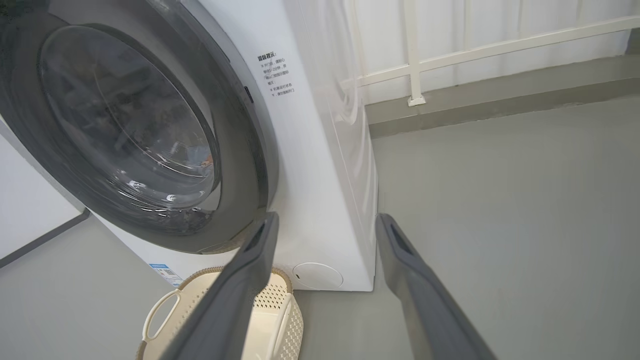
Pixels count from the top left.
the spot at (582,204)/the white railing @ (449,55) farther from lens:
The white railing @ (449,55)
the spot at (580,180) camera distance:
0.56 m
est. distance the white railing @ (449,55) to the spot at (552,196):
0.60 m
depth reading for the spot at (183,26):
0.22 m
